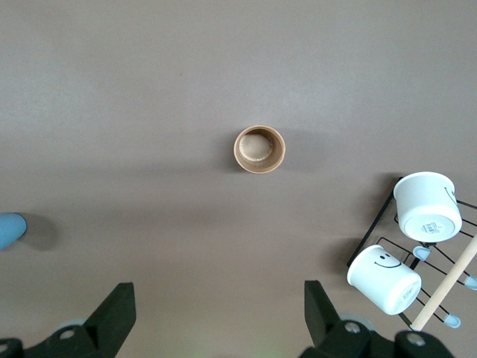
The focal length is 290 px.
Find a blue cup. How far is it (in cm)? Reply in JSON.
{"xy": [12, 223], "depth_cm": 58.4}
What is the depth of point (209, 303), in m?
0.655
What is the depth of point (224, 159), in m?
0.594
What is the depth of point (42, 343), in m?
0.102
